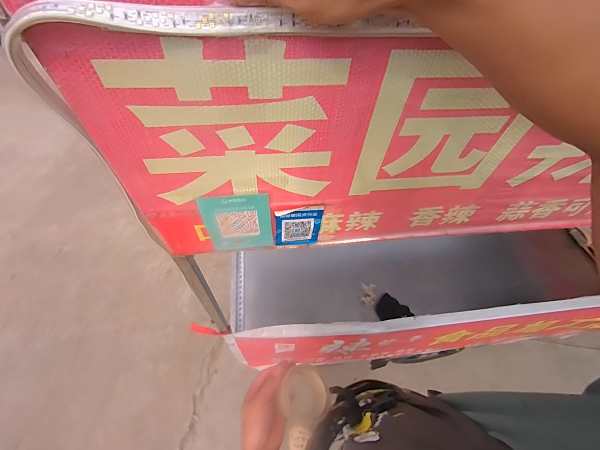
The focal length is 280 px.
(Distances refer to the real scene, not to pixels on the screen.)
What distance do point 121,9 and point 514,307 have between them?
1307 mm

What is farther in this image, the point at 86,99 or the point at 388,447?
the point at 388,447

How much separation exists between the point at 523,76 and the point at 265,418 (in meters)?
0.531

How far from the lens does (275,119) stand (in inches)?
11.93

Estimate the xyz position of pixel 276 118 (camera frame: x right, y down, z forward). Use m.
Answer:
(-0.025, -0.116, 0.302)

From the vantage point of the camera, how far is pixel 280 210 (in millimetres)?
431

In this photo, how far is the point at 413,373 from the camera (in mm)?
1956

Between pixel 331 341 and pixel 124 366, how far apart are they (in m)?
1.396

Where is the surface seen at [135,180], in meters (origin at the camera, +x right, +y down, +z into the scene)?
(-0.209, -0.057, 0.353)

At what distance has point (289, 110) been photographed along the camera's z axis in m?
0.297

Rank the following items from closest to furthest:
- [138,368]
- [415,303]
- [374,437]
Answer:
[374,437] → [415,303] → [138,368]

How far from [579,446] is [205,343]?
6.217 feet

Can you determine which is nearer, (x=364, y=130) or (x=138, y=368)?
(x=364, y=130)

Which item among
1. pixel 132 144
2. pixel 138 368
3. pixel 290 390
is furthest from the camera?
pixel 138 368

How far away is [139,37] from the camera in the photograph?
229 mm

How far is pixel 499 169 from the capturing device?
41.8 centimetres

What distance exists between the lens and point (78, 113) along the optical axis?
10.75 inches

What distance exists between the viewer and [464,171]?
0.408 metres

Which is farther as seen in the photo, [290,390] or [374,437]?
[290,390]

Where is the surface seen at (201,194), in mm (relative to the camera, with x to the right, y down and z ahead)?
(-137, -42, 383)

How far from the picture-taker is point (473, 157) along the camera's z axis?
0.385 meters

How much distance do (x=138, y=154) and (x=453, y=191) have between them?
455mm

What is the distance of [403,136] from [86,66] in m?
0.333
